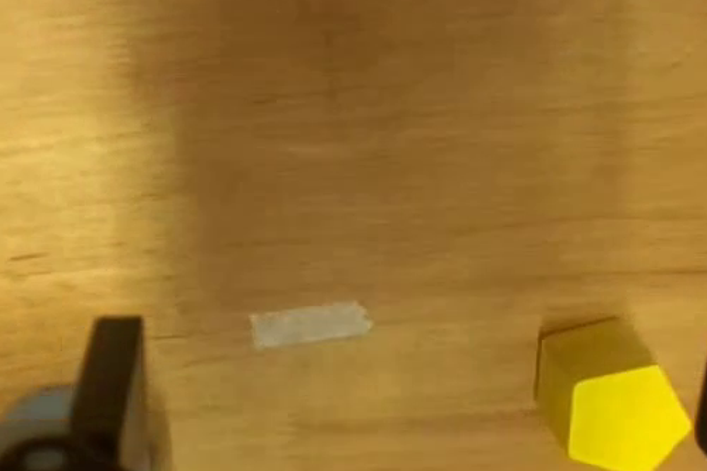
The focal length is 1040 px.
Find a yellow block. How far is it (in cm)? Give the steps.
Position in the image: (610, 404)
Edges: (561, 331), (651, 469)
Apparent size = sqrt((651 - 561)**2 + (469 - 331)**2) = 165 px
True size ~ 5.3 cm
Depth = focal length * true size / apparent size = 1040 * 5.3 / 165 = 33.4 cm
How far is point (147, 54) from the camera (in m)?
0.332
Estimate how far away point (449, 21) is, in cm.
32.7
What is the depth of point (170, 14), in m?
0.329
